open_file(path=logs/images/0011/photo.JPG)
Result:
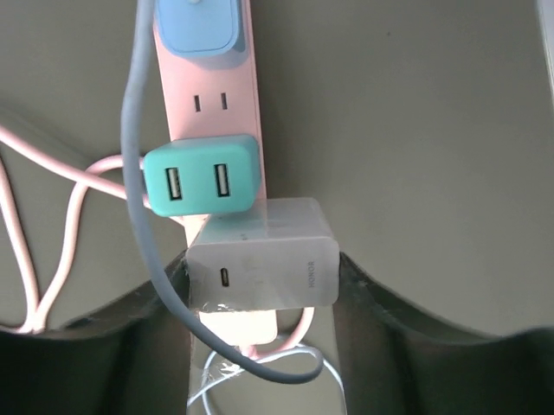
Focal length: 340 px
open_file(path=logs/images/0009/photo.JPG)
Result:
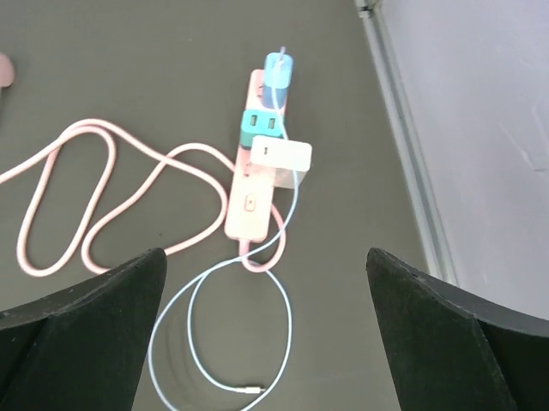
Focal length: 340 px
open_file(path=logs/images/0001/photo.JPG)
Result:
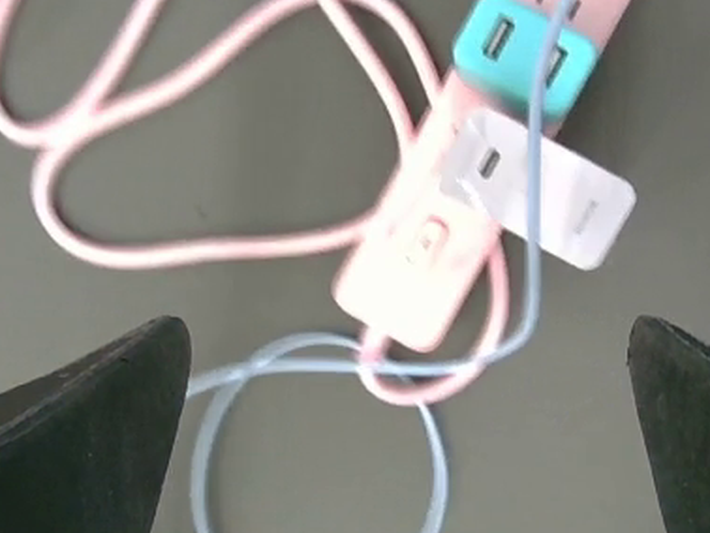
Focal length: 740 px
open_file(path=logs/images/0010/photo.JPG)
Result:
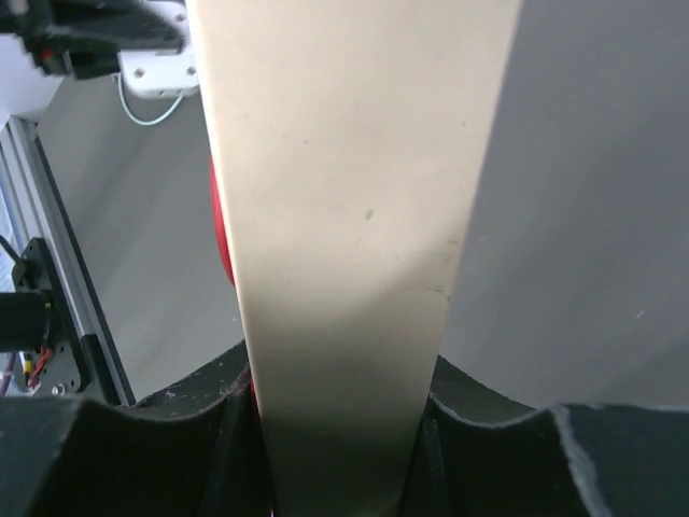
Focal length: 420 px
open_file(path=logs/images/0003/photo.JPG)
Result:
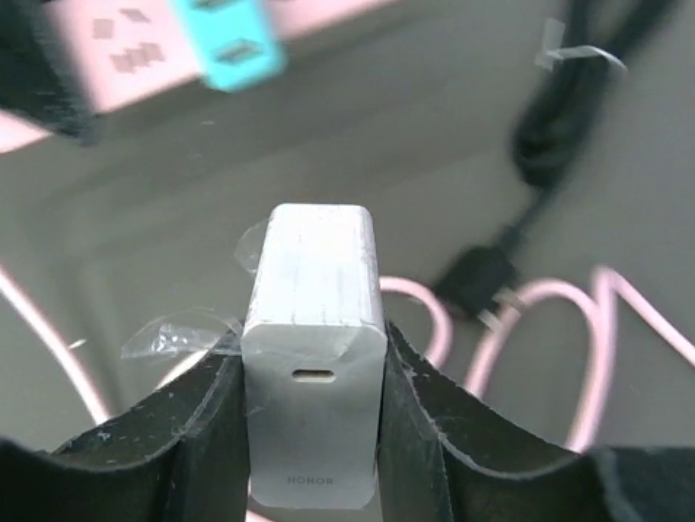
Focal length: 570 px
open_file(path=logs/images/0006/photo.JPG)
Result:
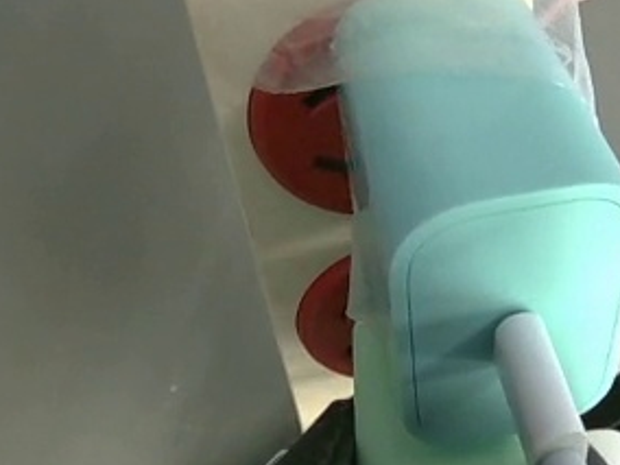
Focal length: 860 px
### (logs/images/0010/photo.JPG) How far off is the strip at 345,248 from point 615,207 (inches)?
Roughly 7.4 inches.

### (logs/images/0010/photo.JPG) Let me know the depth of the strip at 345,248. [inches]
Looks like 2.4 inches.

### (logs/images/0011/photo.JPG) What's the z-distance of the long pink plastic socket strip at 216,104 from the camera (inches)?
Looks like 6.3 inches.

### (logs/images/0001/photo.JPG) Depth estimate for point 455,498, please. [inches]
12.7 inches.

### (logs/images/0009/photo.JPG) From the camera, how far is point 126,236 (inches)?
Looks like 14.6 inches.

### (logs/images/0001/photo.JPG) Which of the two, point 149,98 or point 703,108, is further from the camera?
Looks like point 149,98.

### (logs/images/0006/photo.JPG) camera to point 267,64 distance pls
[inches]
It's roughly 5.3 inches from the lens.

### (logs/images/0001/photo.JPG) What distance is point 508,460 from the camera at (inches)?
The camera is 12.4 inches from point 508,460.

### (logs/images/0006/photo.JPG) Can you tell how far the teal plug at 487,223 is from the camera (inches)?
Maybe 3.4 inches.

